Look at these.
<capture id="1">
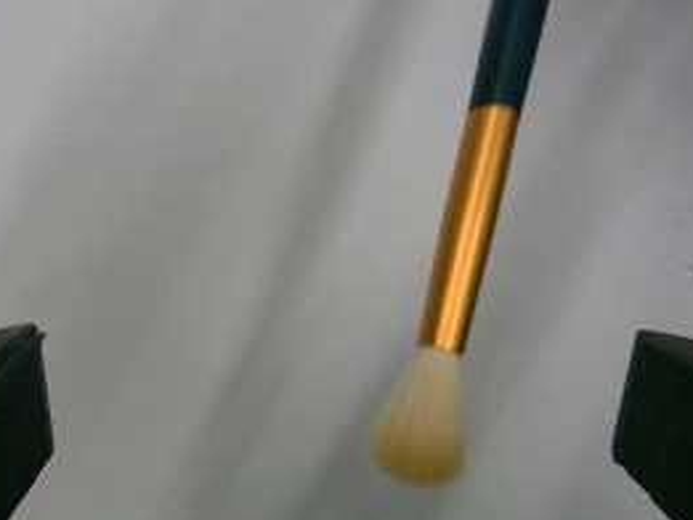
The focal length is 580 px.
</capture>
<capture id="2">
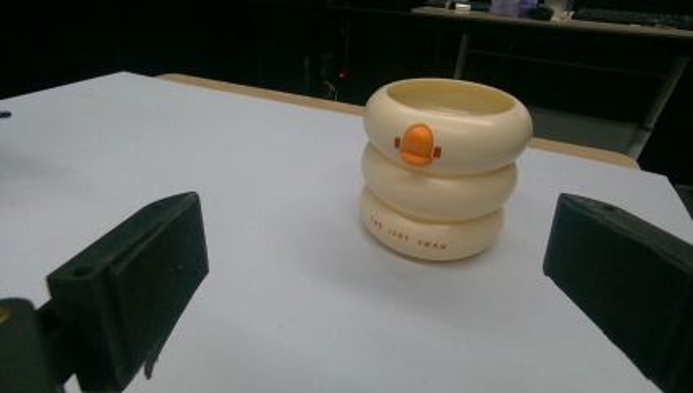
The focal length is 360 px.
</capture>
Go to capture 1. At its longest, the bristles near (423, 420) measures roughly 3.5 cm.
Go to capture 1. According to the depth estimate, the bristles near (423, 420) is 15.0 cm from the camera.
